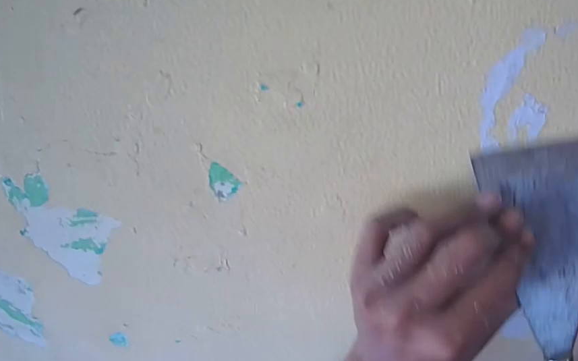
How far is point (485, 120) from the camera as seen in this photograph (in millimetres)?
182

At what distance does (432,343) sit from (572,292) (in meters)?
0.09

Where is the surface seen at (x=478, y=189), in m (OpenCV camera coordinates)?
(0.094, 0.004, 0.192)

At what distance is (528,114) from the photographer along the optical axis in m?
0.18

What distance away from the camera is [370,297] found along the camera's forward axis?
179 millimetres

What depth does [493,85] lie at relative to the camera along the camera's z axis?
172mm

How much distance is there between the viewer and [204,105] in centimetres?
19.6

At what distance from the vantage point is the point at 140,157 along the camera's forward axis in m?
0.22

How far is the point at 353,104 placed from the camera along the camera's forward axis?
0.616ft

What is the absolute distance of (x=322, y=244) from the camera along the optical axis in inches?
9.23

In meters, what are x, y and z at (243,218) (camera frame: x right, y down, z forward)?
(-0.026, 0.020, 0.231)

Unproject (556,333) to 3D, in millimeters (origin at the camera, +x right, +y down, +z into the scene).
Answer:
(140, 82, 179)

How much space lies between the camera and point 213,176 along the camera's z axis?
21.8cm
